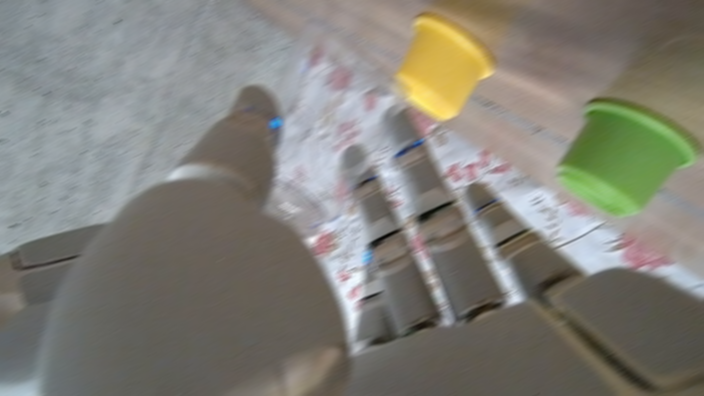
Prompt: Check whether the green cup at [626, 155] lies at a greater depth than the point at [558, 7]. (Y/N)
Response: Y

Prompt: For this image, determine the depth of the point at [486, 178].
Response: approx. 553mm

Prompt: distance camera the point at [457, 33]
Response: approx. 201mm

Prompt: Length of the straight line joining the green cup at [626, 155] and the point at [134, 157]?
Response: approx. 821mm

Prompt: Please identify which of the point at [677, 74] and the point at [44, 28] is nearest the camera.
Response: the point at [677, 74]

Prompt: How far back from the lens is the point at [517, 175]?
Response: approx. 527mm

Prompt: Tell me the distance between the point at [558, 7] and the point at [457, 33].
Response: approx. 75mm

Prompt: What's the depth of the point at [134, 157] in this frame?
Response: approx. 756mm

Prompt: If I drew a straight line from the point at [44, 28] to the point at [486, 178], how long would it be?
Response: approx. 704mm

